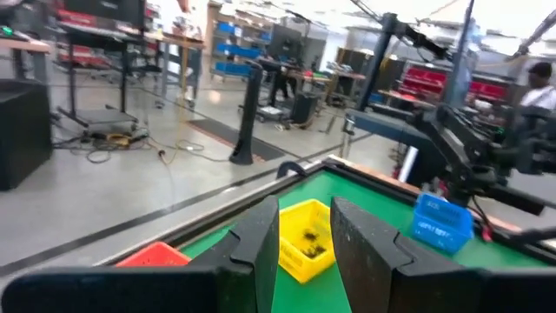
Find the gripper displacement, left-right and up-down in the camera view, that aligns it with the yellow basket at (309, 209). Use m.
right 0.043, then down 0.210
Is 0.6 m more than the distance from the fingertips to the orange basket at (157, 255)? Write 1 for yes and 0 for no.
1
How far ahead along the tool axis is the yellow basket at (309, 209) from the TCP (m)? Number only.
0.363
